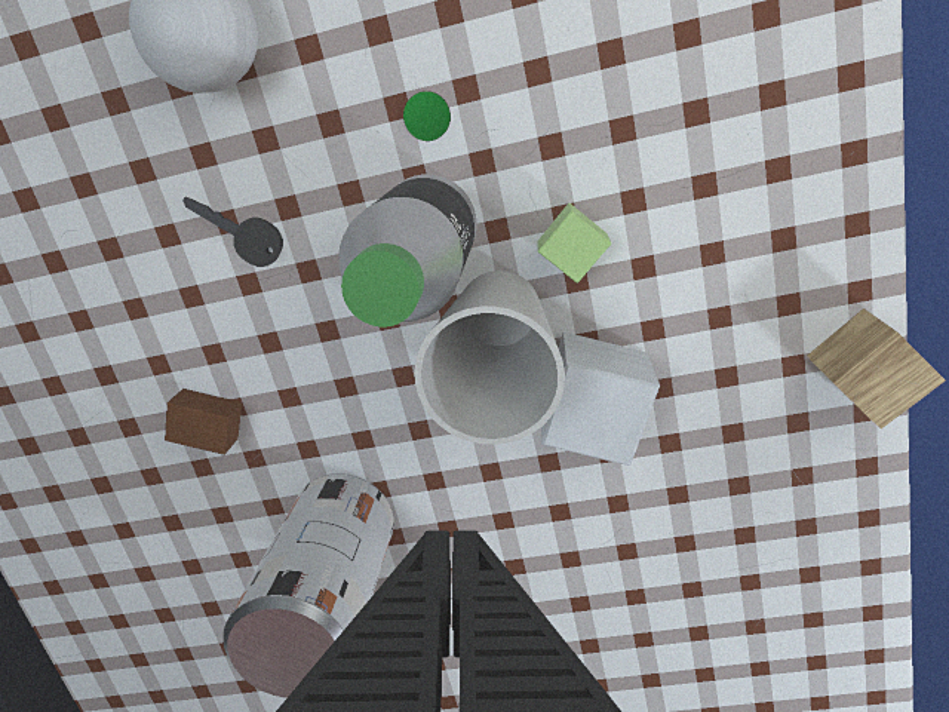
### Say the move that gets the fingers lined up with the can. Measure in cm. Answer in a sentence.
In its own frame, the gripper should go toward the can by 7.6 centimeters left and 15.3 centimeters down.

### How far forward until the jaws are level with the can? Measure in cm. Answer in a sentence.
To be level with the can, the gripper must still advance 13.9 centimeters.

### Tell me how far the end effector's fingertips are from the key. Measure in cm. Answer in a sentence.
The separation between the fingertips and the key measures 28.9 centimeters.

